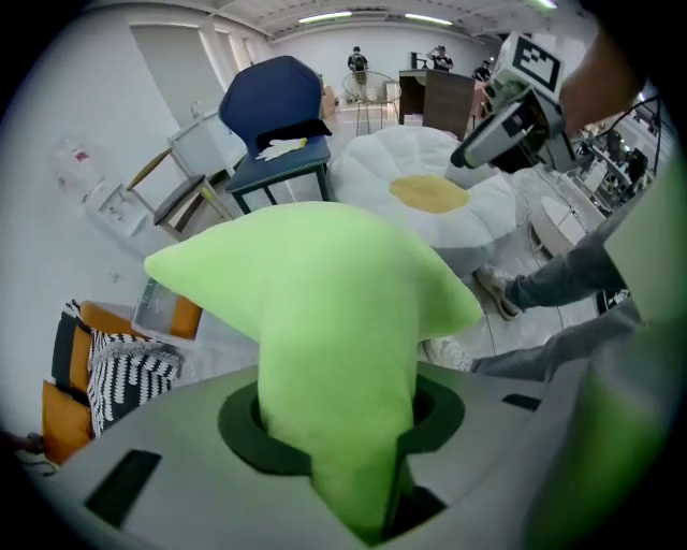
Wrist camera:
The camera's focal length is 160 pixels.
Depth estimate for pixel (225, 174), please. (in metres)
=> Pixel (225, 174) lies at roughly 1.663 metres from the camera.
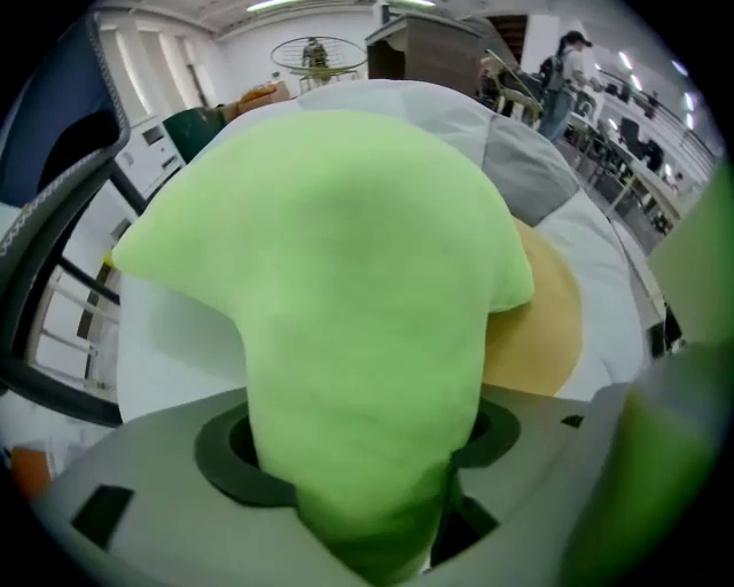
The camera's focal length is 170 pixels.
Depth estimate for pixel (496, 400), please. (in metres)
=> Pixel (496, 400) lies at roughly 0.060 metres from the camera.
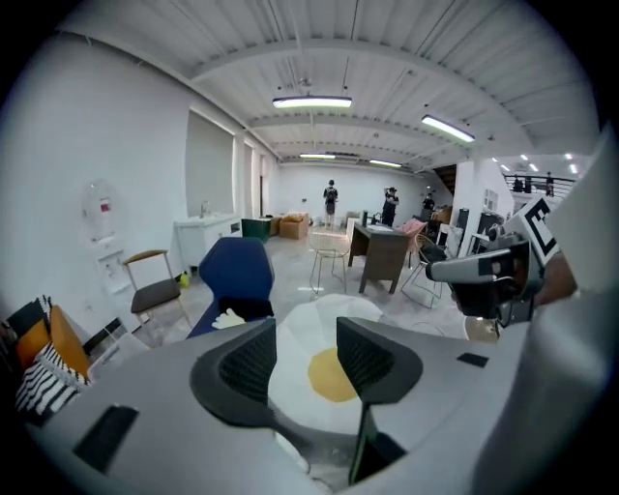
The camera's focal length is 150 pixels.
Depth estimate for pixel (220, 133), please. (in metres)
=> Pixel (220, 133) lies at roughly 2.179 metres from the camera.
